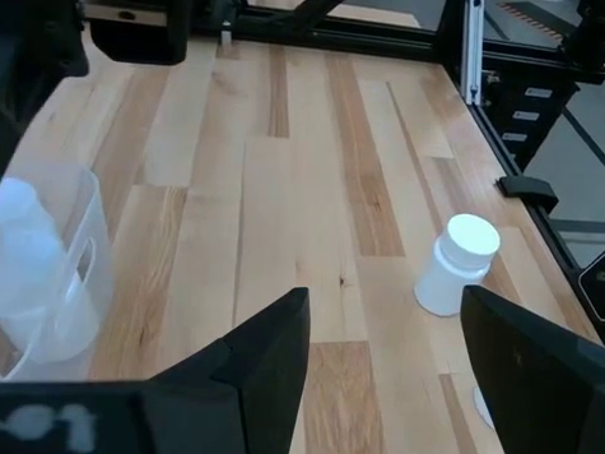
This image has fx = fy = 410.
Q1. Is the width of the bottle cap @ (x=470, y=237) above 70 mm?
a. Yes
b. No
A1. b.

